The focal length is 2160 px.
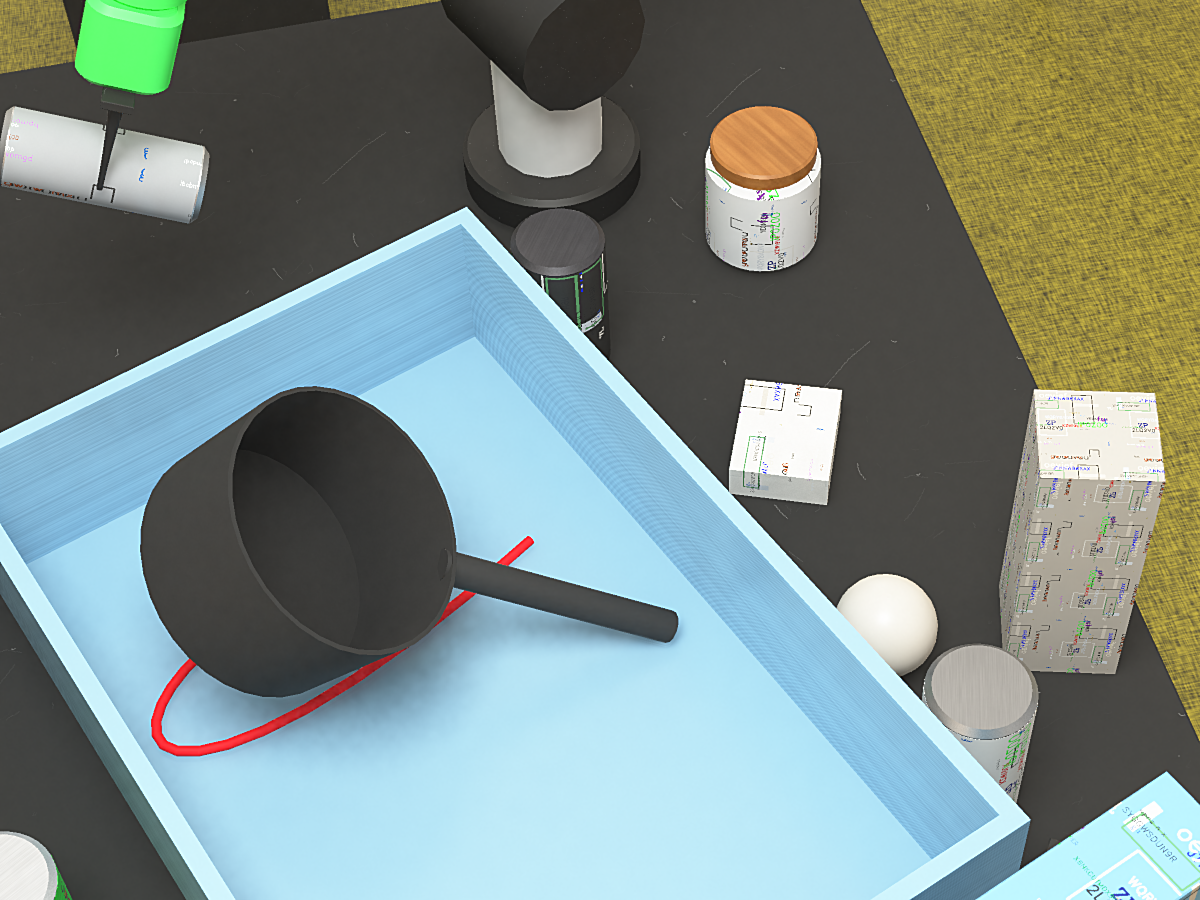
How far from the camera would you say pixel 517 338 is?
152.7cm

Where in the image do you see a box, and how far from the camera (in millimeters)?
(785,442), 1498 millimeters

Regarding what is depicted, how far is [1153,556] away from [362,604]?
1.22 metres

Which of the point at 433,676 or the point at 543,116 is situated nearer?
the point at 433,676

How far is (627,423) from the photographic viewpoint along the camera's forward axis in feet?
4.65

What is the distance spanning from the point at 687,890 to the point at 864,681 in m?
0.17

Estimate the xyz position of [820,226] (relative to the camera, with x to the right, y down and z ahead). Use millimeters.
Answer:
(170, -173, 1671)

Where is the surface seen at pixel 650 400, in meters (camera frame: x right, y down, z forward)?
(0.037, -0.036, 1.565)

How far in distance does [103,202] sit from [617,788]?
51.5 cm

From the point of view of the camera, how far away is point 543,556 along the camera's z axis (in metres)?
1.48

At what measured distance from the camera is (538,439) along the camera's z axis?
5.058ft

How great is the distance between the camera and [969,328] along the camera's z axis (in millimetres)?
1597

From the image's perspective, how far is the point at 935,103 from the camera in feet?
9.27

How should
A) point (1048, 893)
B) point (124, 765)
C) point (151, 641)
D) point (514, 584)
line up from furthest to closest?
point (151, 641) > point (514, 584) > point (124, 765) > point (1048, 893)

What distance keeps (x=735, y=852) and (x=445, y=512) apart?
0.28 m

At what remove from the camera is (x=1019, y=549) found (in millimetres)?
1341

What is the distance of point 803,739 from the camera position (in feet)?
4.51

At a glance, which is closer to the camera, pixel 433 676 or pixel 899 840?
pixel 899 840
